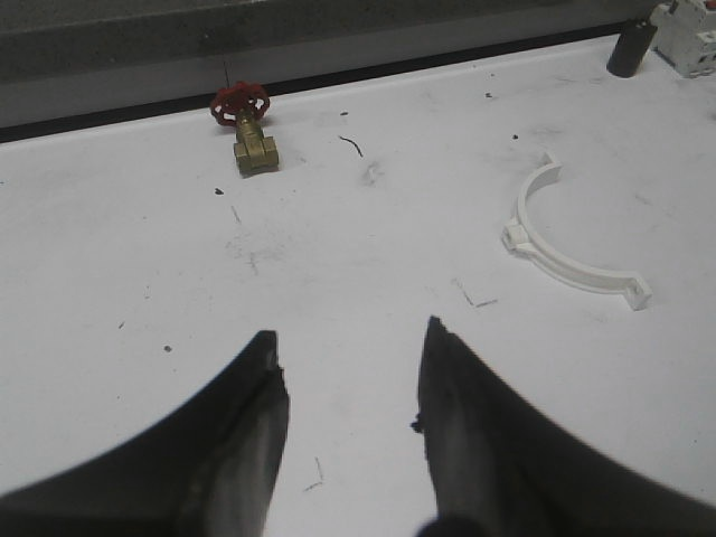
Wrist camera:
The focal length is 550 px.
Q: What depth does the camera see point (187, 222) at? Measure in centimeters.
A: 42.7cm, roughly.
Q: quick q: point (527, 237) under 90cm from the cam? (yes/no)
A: yes
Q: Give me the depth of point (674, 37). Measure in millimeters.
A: Its depth is about 575mm.
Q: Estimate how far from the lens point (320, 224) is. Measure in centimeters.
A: That's 43.2cm.
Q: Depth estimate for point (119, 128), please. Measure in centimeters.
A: I'd say 49.2cm.
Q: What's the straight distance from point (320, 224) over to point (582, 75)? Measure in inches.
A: roughly 13.2in
